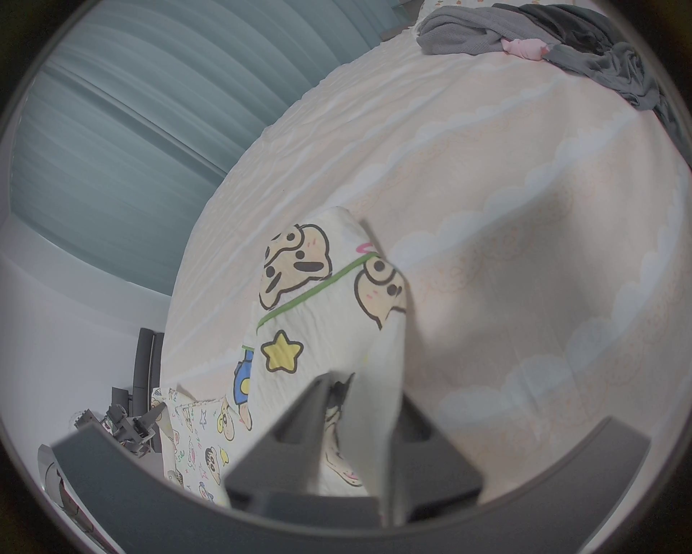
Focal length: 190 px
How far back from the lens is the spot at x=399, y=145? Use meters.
0.125 meters
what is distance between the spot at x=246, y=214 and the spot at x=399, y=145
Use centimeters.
27.0 centimeters
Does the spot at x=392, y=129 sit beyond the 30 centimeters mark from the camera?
No
